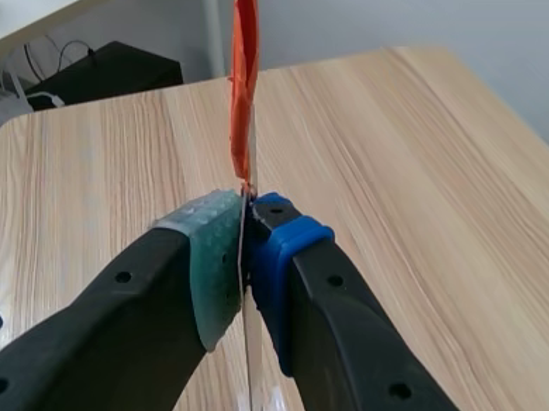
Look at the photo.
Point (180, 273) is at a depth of 0.097 m.
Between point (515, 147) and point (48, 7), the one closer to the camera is point (515, 147).
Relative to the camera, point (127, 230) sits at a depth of 0.549 m.
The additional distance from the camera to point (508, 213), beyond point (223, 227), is 0.423 m.
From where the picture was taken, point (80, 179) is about 0.608 m away.
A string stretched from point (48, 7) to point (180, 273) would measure 0.952 m.
